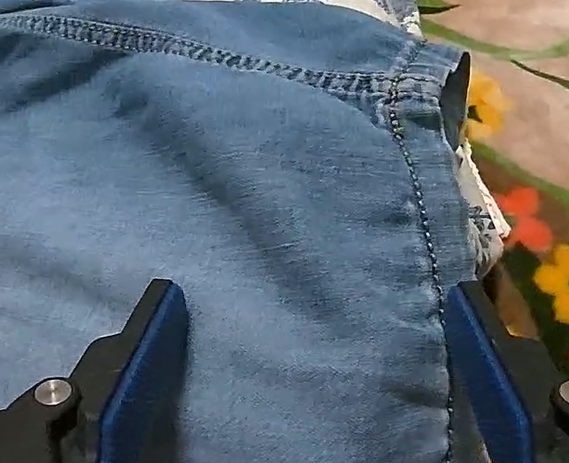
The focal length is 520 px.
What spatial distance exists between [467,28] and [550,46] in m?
0.101

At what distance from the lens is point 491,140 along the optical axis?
1.480 ft

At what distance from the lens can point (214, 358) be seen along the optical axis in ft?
0.376

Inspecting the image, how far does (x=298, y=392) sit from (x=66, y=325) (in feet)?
0.203

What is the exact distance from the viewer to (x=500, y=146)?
1.460ft

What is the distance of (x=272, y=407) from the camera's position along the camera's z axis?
0.357 feet

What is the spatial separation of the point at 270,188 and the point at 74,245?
0.058 meters

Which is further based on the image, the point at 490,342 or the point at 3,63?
the point at 3,63

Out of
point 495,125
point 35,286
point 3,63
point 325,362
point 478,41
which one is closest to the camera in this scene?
point 325,362

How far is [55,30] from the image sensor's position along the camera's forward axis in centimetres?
18.4

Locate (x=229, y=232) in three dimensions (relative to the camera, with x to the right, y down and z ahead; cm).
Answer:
(-1.4, 0.0, 13.4)

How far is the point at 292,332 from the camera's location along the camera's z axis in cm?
11.7

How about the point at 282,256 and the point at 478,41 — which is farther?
the point at 478,41

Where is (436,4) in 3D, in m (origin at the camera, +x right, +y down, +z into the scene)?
(0.187, -0.277, 0.592)

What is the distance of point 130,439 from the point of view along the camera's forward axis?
0.081m

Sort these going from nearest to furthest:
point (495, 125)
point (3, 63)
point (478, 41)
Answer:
point (3, 63)
point (495, 125)
point (478, 41)

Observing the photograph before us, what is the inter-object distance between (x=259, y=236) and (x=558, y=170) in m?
0.382

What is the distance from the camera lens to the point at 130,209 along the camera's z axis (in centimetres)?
14.5

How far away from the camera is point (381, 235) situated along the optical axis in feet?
0.411

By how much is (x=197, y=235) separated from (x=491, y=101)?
1.406ft

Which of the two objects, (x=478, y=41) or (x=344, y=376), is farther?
(x=478, y=41)

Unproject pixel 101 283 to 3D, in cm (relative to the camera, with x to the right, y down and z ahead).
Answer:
(-4.8, 1.4, 13.3)

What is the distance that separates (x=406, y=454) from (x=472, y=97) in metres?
0.447
